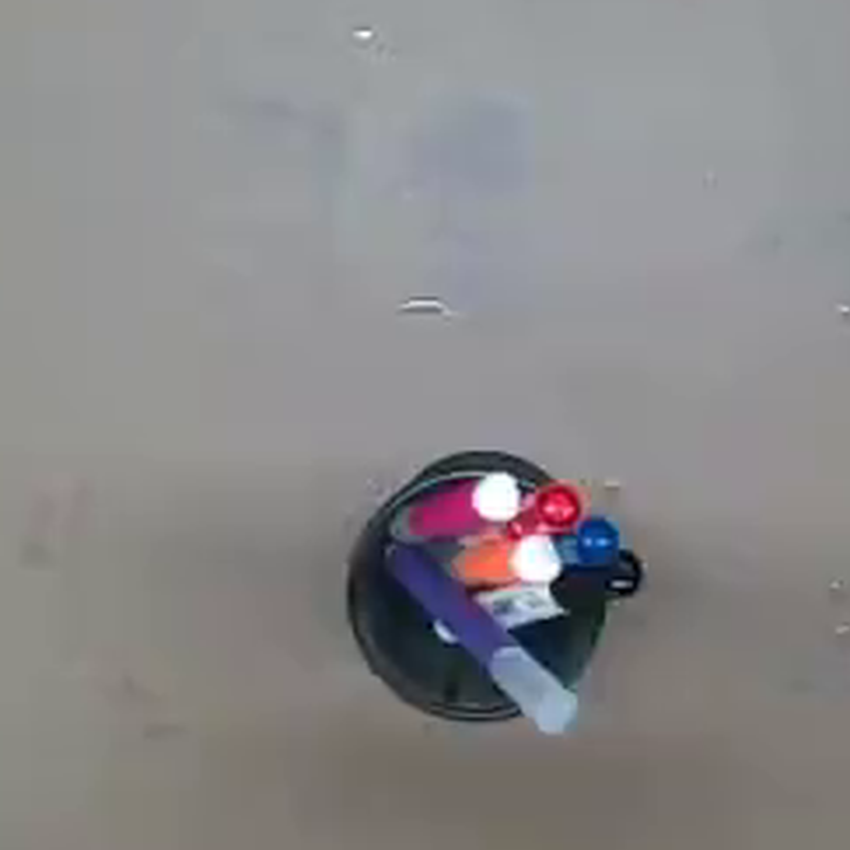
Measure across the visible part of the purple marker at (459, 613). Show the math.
Physical size ≈ 8.5 cm
Edges: (394, 548), (569, 723)
Apparent size = √((569 − 394)² + (723 − 548)²) = 247 px
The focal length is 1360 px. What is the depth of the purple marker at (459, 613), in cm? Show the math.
Depth = focal length × physical size ÷ apparent size = 1360 × 8.5 ÷ 247 = 46.8 cm
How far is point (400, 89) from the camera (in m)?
0.54
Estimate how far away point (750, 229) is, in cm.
54.5
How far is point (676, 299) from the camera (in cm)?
54.9
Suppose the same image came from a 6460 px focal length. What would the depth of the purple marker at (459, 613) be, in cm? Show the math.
Depth = focal length × physical size ÷ apparent size = 6460 × 8.5 ÷ 247 = 222.3 cm
